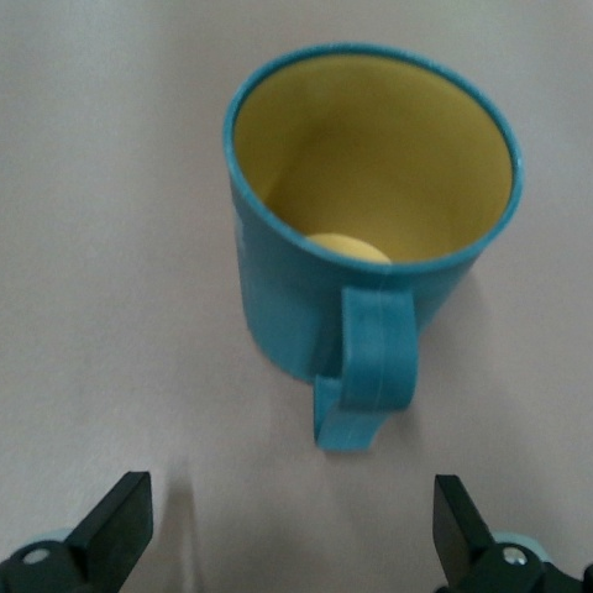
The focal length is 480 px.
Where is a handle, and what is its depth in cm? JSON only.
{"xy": [374, 386], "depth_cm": 11.2}
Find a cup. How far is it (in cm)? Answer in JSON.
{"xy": [374, 166], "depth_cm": 17.9}
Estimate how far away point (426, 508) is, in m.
0.17
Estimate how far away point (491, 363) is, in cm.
20.2
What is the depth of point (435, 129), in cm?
15.5
